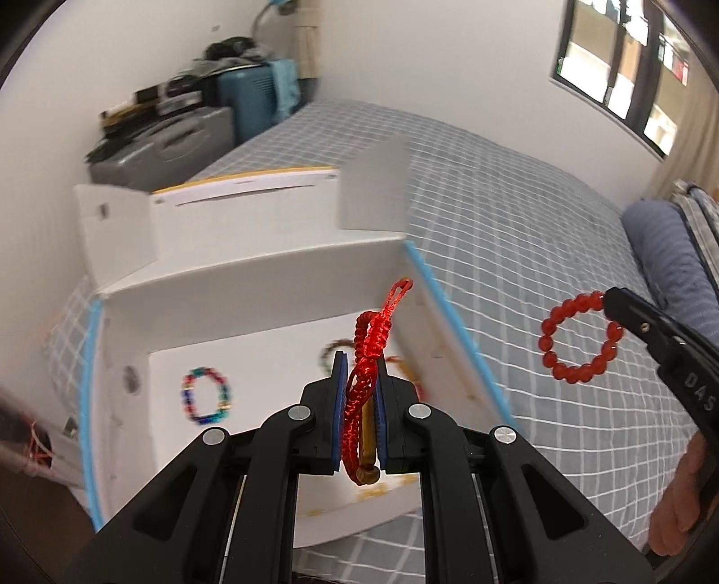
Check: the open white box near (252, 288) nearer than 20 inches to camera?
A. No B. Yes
B
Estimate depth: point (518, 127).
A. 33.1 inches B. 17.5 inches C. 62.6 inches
A
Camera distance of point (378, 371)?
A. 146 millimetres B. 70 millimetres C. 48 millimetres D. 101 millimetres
D
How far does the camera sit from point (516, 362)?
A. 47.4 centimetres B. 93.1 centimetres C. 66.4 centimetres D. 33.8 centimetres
D
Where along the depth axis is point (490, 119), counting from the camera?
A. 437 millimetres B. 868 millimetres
B
